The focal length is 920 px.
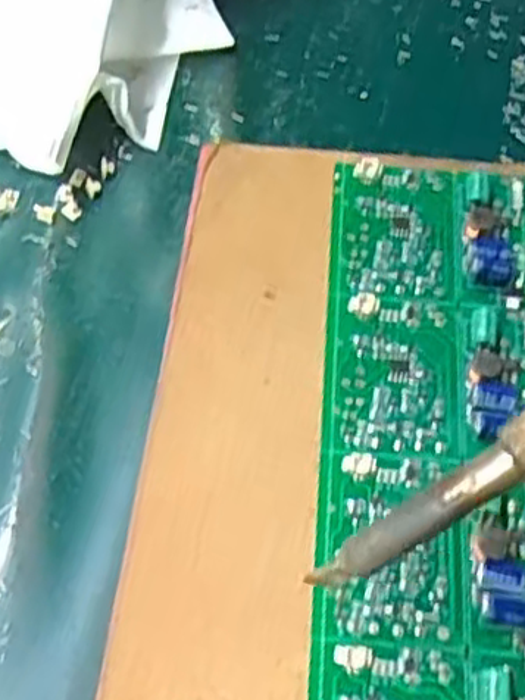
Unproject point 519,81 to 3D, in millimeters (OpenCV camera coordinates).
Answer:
(90, -94, 326)

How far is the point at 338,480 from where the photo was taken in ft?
0.72

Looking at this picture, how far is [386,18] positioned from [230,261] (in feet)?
0.44

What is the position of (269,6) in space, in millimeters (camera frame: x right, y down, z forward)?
(3, -129, 351)

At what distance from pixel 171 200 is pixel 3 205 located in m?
0.05

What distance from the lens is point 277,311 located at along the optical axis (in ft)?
0.84

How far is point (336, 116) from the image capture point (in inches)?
12.68

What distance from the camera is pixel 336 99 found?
326mm

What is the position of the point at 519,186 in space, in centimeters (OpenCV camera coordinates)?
(7.3, -4.6, 26.2)

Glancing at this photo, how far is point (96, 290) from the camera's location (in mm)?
283

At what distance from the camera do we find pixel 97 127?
31.0 cm

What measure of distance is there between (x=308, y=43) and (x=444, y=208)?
11.2 cm

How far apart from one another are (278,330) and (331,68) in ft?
0.41

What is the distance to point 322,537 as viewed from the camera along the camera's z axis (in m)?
0.21

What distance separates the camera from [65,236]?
0.959 feet

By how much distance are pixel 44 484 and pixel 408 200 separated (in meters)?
0.13

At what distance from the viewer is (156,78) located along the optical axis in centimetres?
32.5

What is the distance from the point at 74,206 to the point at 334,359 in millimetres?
112
